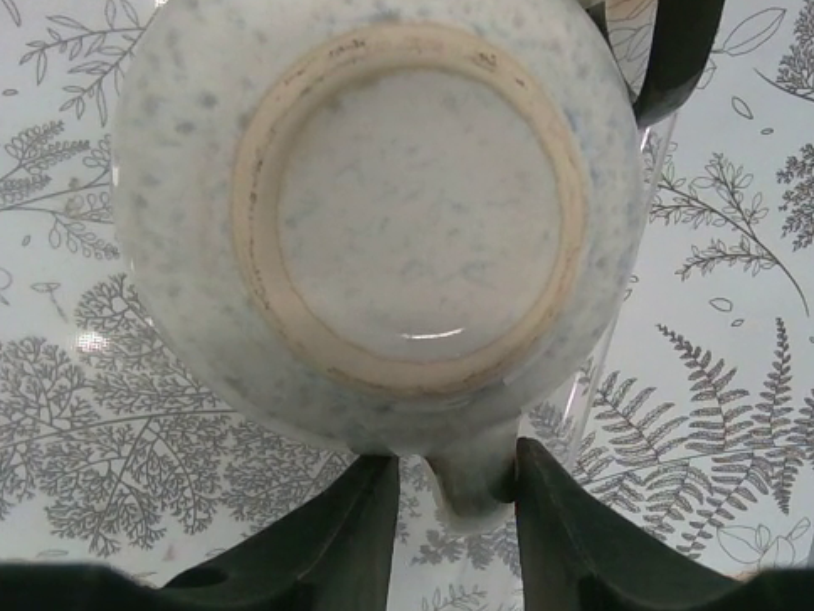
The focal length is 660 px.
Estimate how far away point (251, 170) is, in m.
0.091
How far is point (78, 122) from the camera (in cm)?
15.8
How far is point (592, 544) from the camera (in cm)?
8.7
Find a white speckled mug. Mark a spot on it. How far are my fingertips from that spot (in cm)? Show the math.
Where the fingertips would meet: pixel (455, 451), depth ≈ 14.9 cm
White speckled mug: pixel (377, 174), depth ≈ 9.4 cm
Ahead = object depth - fingertip depth = 9.4 - 14.9 = -5.5 cm
Right of the fingertips ≈ -1.1 cm
Down from the fingertips ≈ -4.6 cm
Distance = √(ahead² + right² + down²) = √((-5.5)² + (-1.1)² + (-4.6)²) = 7.3 cm
